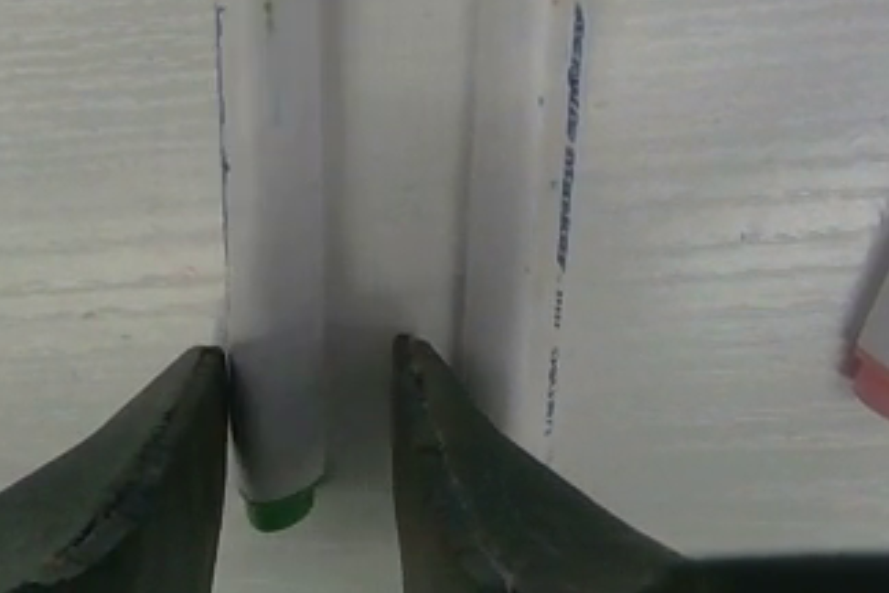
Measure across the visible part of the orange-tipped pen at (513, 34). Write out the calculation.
Real size ~ 1.4 cm
Endpoints: (471, 32), (585, 40)
Size in pixels = sqrt((585 - 471)**2 + (40 - 32)**2) = 114 px
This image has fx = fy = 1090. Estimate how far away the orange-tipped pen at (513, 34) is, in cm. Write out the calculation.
Depth = focal length * real size / size in pixels = 1090 * 1.4 / 114 = 13.4 cm
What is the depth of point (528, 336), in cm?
14.3
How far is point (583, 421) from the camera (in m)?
0.148
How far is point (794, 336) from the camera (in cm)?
14.1
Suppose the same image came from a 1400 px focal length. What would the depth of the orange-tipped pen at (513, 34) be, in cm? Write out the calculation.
Depth = focal length * real size / size in pixels = 1400 * 1.4 / 114 = 17.2 cm
